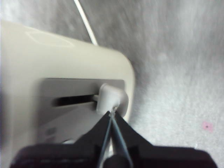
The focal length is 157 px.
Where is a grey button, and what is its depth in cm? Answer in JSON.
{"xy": [111, 99], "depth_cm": 14.2}
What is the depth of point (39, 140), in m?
0.109
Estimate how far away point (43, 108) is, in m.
0.106
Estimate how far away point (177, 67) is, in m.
0.191
